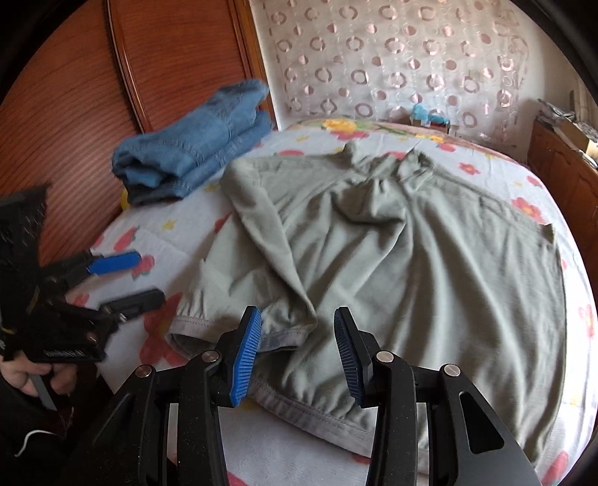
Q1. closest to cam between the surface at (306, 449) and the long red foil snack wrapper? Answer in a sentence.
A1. I don't see a long red foil snack wrapper.

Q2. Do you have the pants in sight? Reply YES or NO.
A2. YES

